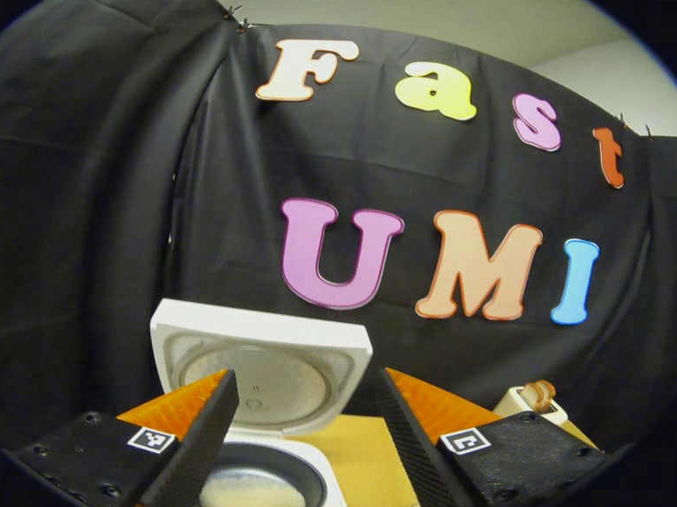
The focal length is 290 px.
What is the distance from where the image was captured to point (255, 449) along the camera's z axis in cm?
29.2

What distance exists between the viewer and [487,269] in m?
0.624

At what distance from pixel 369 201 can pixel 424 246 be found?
0.587ft

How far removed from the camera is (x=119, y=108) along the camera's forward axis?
14.62 inches

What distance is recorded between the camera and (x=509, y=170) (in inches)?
23.78

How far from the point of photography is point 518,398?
483 mm

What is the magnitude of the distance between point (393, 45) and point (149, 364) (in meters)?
1.263

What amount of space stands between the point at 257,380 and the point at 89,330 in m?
0.486

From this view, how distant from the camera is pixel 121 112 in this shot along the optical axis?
1.254 ft

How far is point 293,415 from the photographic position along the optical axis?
311 millimetres

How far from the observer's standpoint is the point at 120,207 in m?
0.468

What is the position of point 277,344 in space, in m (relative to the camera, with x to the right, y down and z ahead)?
(-0.057, 0.099, 0.249)

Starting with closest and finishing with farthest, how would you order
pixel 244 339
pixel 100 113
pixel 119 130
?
pixel 244 339 < pixel 100 113 < pixel 119 130

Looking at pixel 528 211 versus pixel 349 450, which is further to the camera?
pixel 528 211

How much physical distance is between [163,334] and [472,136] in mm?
779

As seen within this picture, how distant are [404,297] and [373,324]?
0.108m

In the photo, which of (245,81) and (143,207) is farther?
(245,81)

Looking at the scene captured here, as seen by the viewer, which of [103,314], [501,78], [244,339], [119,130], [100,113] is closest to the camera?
[244,339]

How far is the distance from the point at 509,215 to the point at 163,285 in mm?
905

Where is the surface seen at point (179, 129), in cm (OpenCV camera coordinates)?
(-38.5, -35.2, 54.5)

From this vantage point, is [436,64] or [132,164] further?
[436,64]

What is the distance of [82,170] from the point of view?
34.4 centimetres

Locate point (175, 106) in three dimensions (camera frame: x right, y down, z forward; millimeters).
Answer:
(-393, -419, 511)
